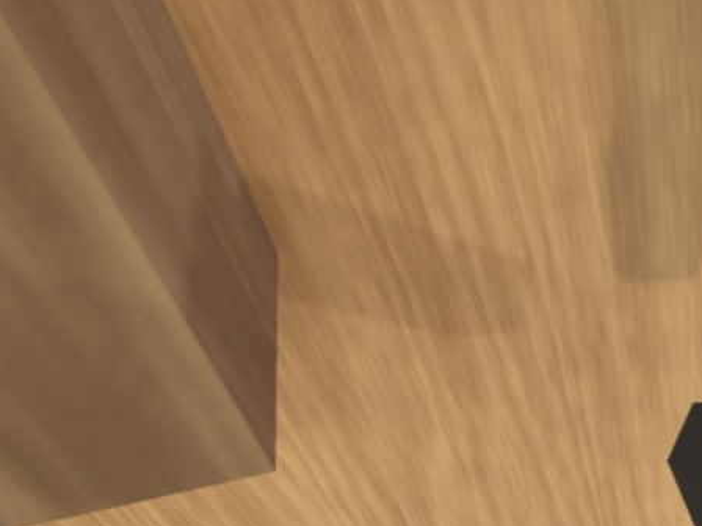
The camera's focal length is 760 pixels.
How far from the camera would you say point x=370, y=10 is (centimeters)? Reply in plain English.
The range from the camera to point x=370, y=10 is 8.4cm.
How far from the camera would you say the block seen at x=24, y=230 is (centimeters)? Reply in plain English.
The range from the camera to the block seen at x=24, y=230 is 5.6cm.
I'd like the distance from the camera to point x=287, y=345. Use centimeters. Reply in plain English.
Point x=287, y=345 has a depth from the camera of 11.6cm.
